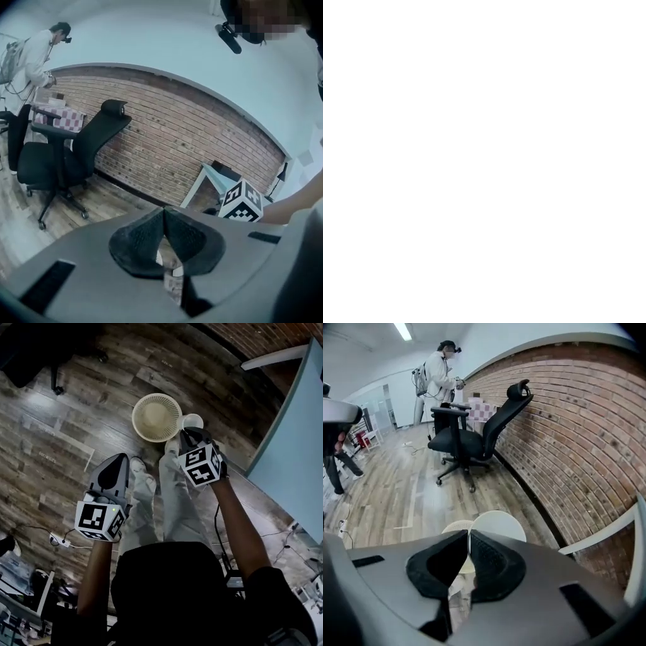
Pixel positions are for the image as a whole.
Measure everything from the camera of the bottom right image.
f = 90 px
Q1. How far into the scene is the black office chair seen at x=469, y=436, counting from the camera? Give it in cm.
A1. 92.0

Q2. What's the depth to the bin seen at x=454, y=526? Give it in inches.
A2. 19.9

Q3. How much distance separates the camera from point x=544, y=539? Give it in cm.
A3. 74.8

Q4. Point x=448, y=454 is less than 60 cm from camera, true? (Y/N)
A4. N

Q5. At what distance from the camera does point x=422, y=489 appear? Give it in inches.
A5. 36.2

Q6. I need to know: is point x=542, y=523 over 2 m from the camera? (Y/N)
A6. N

